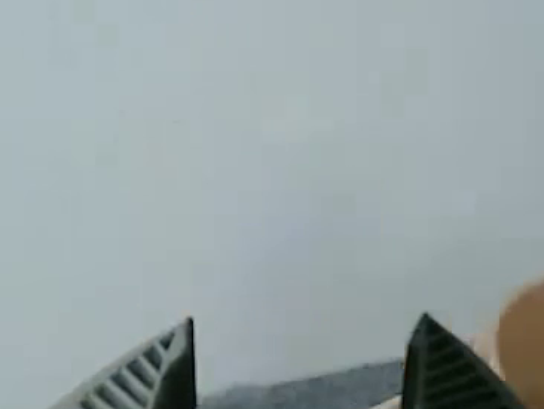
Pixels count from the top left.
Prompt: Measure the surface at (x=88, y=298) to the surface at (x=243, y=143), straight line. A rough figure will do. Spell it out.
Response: Thirteen centimetres.

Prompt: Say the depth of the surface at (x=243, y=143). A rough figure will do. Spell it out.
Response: Thirty-five centimetres.

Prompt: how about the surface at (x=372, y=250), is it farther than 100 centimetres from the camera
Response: Nope.

